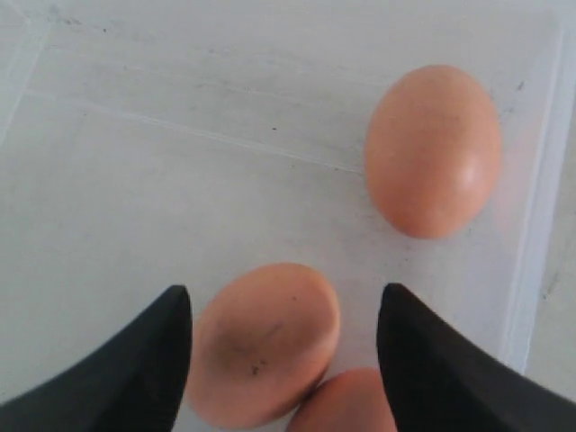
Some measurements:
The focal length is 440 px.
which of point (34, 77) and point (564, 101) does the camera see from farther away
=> point (34, 77)
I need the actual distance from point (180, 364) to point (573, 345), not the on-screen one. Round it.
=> approximately 13 centimetres
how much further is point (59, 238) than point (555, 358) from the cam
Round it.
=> approximately 5 centimetres
